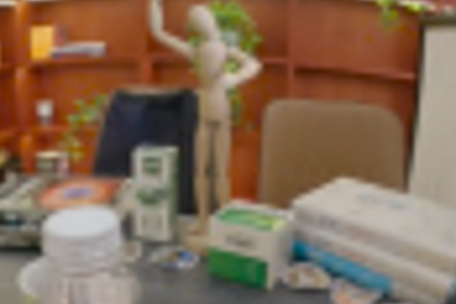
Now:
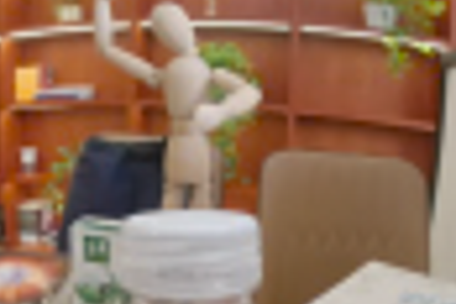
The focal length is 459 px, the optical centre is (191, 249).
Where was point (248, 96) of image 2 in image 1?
[257, 67]
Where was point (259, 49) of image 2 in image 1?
[260, 8]
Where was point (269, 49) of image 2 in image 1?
[270, 7]
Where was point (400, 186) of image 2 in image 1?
[381, 129]
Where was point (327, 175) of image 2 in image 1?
[318, 119]
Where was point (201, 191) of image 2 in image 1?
[223, 125]
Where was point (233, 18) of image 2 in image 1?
out of view
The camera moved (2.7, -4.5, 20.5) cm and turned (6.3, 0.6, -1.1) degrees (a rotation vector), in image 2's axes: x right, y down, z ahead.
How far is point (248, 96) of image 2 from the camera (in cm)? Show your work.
Same point in image 1: (257, 67)
Lens distortion: too large to triangulate
Depth by eye: about 29.2 cm
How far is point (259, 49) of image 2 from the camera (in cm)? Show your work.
Same point in image 1: (260, 8)
Lens distortion: too large to triangulate
Depth by eye: about 212.9 cm
